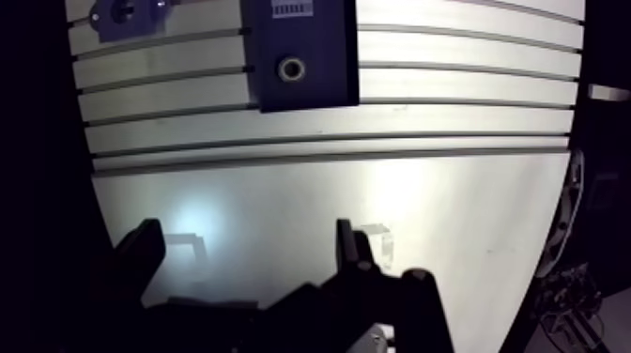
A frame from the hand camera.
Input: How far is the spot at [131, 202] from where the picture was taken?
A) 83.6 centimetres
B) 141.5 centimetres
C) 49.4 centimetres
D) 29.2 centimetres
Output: C
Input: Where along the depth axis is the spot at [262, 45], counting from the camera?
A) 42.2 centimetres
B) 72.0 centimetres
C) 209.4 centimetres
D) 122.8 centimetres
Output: A
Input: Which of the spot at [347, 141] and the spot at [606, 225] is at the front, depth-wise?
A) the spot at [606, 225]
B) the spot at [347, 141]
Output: B
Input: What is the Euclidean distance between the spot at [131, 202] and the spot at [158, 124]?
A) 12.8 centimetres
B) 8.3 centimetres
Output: A
